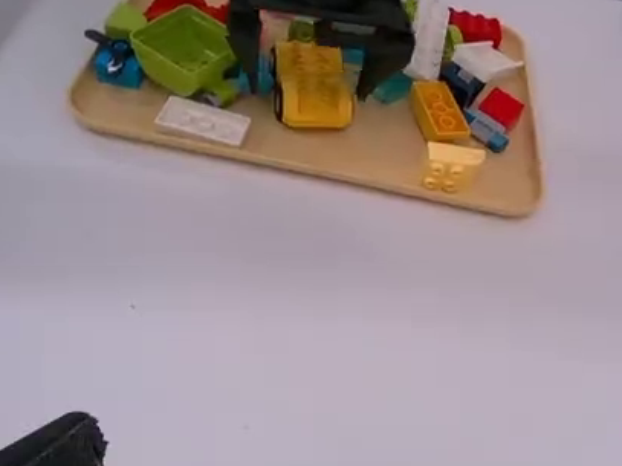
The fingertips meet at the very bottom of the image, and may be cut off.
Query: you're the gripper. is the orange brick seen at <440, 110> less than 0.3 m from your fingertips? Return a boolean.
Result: false
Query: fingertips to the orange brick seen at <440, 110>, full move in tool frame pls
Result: right by 0.042 m; down by 0.065 m; forward by 0.437 m
